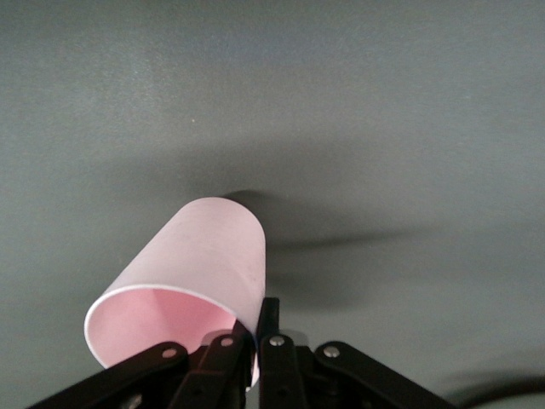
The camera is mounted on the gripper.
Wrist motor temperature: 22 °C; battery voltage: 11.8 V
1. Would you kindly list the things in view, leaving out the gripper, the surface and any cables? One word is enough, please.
Cup
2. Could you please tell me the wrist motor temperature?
The wrist motor temperature is 22 °C.
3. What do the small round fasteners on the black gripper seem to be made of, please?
They seem to be made of metal.
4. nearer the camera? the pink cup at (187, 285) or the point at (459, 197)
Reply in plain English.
Of the pink cup at (187, 285) and the point at (459, 197), the lower depth value goes to the pink cup at (187, 285).
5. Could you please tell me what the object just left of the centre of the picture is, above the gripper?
A pink cup
